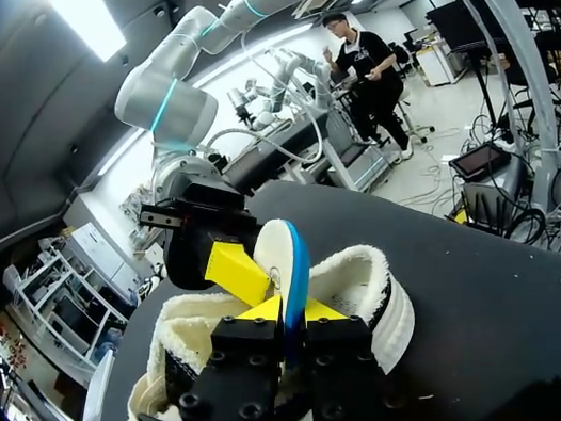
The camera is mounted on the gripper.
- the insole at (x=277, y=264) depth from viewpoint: 11 cm
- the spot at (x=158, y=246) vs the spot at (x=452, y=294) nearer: the spot at (x=452, y=294)
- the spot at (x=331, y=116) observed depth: 170 cm
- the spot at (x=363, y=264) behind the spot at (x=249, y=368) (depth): 7 cm
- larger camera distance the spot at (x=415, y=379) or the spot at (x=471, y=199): the spot at (x=471, y=199)
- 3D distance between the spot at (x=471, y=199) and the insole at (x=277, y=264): 98 cm
